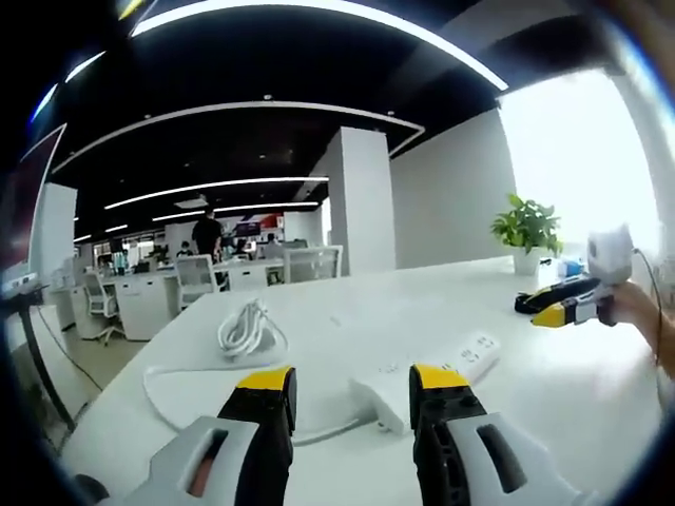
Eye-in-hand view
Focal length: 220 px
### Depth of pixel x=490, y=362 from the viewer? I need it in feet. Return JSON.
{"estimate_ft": 0.8}

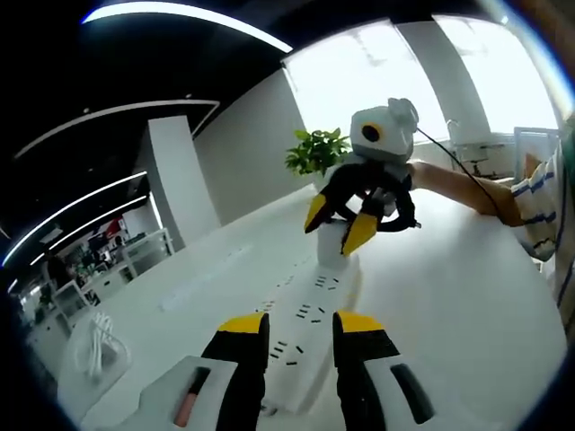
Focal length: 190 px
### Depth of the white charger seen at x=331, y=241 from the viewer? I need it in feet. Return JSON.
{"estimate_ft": 0.7}

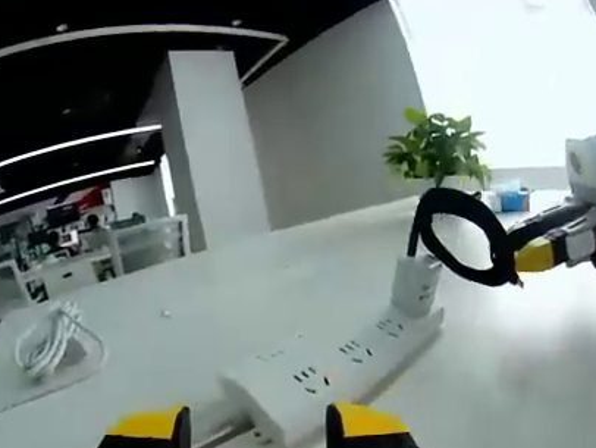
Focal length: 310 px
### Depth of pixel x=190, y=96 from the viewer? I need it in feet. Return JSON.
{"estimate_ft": 9.6}

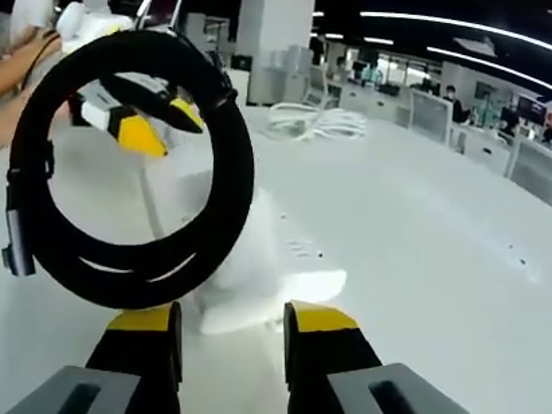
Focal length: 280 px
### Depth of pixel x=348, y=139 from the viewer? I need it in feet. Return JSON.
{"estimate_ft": 1.9}

